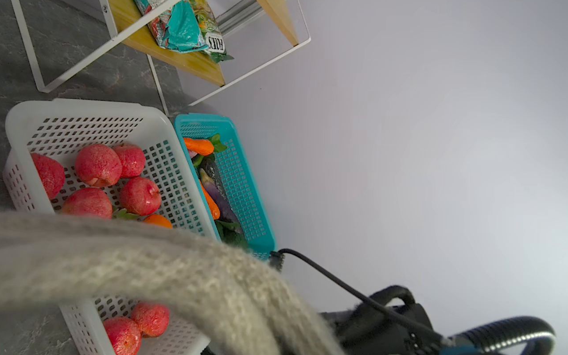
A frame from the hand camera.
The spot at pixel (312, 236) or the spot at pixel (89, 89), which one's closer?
The spot at pixel (89, 89)
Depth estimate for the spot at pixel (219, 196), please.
72.3 cm
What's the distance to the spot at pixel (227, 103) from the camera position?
82.0 cm
